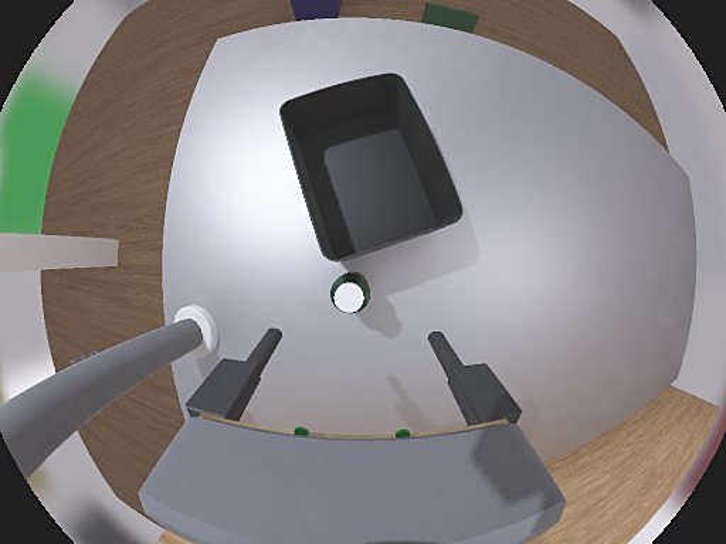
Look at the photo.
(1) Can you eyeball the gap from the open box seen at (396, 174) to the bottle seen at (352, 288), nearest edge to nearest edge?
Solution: around 0.016 m
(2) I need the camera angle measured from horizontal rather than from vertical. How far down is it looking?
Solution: around 87 degrees
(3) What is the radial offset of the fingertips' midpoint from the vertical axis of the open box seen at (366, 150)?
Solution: around 0.172 m
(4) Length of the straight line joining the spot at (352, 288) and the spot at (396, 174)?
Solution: around 0.197 m
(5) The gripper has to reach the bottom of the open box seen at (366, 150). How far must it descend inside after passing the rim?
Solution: around 0.099 m
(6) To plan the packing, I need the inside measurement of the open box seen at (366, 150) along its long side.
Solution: around 0.207 m
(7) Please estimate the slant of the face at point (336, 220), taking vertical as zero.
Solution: around 90 degrees
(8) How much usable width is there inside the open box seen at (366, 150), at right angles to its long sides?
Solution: around 0.157 m
